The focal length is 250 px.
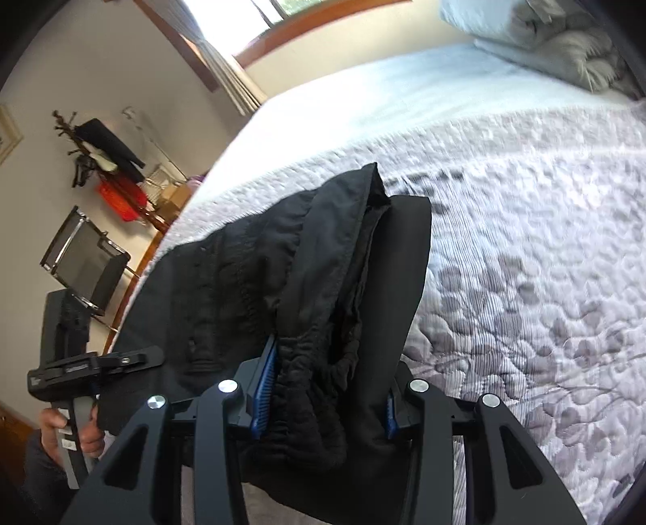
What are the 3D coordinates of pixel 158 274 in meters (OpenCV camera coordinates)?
(-0.174, -0.001, 0.221)

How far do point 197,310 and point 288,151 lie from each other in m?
0.520

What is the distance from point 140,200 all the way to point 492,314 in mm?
2254

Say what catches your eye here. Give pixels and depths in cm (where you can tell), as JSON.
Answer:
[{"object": "gathered elastic waistband", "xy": [311, 368], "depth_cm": 9.3}, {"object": "coat stand", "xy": [83, 146]}, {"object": "dark chair", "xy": [85, 259]}]

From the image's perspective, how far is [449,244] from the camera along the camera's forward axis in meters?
0.211

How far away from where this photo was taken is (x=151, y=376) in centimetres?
15.6

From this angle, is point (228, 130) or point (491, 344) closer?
point (491, 344)

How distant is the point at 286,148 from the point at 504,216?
0.548 meters

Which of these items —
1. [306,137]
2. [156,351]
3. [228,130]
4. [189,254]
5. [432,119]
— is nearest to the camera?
[156,351]

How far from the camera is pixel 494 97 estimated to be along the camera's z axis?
1.066 feet

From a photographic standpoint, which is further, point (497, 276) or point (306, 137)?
point (306, 137)

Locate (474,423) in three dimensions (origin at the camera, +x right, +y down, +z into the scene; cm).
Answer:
(5.2, 5.1, 6.2)

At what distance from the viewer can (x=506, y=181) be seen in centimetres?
21.6

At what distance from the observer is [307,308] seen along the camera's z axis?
10.7cm

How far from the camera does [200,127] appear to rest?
1794 millimetres

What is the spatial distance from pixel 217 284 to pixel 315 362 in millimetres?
103

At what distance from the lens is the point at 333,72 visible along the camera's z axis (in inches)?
51.26

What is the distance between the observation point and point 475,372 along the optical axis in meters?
0.142
